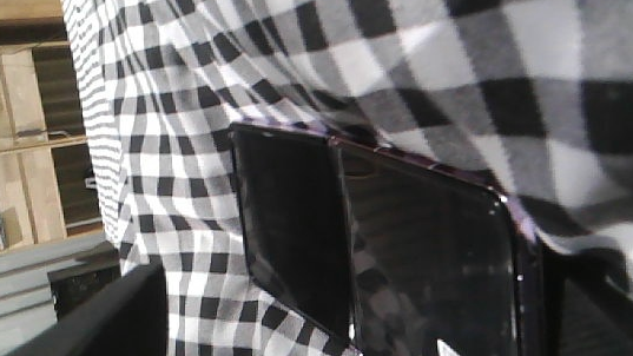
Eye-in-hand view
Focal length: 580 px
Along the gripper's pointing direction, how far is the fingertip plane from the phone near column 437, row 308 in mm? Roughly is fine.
Estimated 12 millimetres.

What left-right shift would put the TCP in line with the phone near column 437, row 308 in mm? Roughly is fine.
That's 18 millimetres right.

